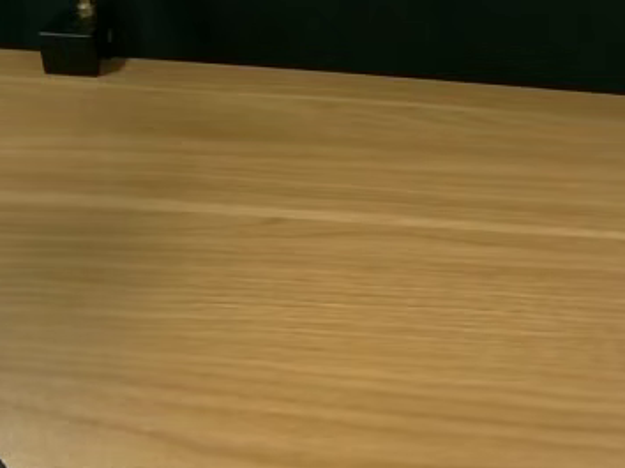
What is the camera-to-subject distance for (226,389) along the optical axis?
0.30 metres

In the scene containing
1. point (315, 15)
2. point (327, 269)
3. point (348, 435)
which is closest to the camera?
point (348, 435)

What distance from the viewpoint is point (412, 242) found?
0.40 m

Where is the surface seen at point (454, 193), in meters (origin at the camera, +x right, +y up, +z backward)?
(0.094, 0.027, -0.450)

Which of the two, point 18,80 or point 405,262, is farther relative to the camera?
point 18,80

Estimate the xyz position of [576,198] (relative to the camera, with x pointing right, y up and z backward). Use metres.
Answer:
(0.176, 0.024, -0.451)

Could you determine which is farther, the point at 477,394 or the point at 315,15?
the point at 315,15

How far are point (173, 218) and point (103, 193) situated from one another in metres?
0.05

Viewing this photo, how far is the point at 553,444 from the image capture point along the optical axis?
0.929 ft

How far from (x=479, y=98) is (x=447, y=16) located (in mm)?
131

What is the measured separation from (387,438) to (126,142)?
29.7 centimetres

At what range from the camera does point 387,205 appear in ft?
1.42

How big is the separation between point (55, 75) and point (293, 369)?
1.257 feet

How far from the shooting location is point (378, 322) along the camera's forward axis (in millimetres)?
342

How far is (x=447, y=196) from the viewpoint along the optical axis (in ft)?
1.46

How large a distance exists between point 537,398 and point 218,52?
1.720 ft

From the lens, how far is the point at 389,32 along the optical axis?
2.237 feet

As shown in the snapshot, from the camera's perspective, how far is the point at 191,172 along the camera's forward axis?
0.46 metres

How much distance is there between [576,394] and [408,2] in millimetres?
467

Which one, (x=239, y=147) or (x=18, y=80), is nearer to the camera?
(x=239, y=147)

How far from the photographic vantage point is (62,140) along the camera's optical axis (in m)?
0.48

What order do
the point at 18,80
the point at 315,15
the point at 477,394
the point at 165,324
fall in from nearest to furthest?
1. the point at 477,394
2. the point at 165,324
3. the point at 18,80
4. the point at 315,15

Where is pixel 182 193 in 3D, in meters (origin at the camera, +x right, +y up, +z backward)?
(-0.081, 0.025, -0.433)
